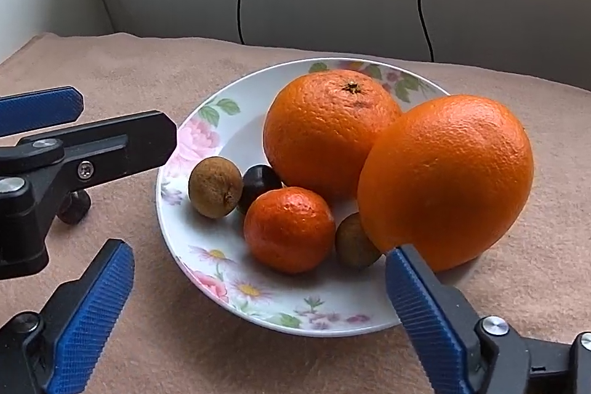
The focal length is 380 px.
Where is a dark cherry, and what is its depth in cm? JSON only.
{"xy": [259, 178], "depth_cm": 19.5}
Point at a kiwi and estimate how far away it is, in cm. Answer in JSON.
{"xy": [215, 181], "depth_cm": 17.9}
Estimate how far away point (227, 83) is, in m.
0.305
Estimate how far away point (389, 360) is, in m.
0.140
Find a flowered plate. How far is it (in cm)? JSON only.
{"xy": [331, 300], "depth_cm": 14.9}
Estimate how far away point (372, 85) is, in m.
0.186
